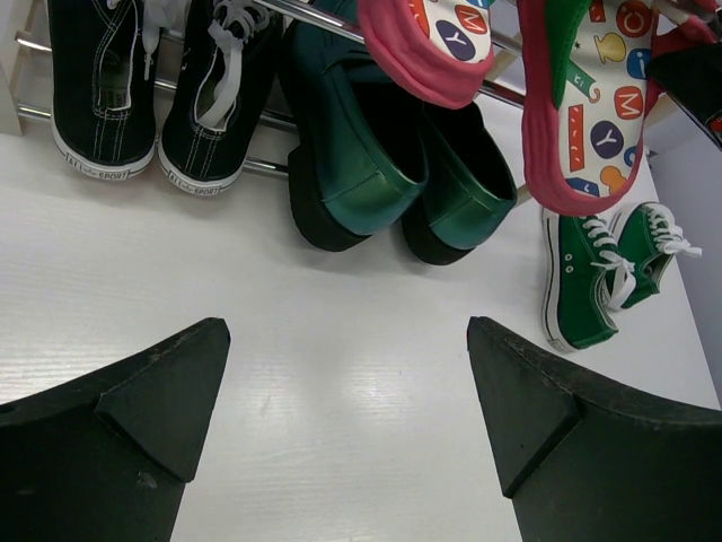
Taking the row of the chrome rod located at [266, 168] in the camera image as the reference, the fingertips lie below it.
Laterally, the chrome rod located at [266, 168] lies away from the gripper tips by 8.3 centimetres left.
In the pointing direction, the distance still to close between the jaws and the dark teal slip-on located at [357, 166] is 18.8 centimetres.
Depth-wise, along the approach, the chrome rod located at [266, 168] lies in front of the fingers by 25.4 centimetres.
